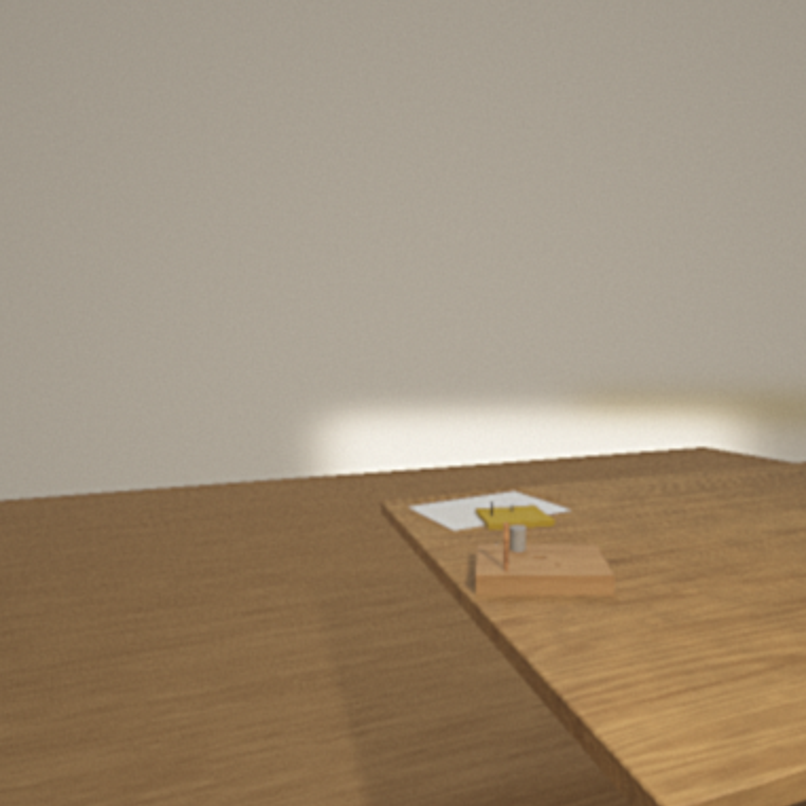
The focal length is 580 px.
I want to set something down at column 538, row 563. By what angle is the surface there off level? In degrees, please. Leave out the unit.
0
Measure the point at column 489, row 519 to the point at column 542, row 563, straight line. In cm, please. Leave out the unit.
29.9
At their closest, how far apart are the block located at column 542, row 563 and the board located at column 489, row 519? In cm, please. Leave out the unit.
17.2
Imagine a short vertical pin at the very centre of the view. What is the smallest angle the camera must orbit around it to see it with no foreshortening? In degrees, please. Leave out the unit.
4
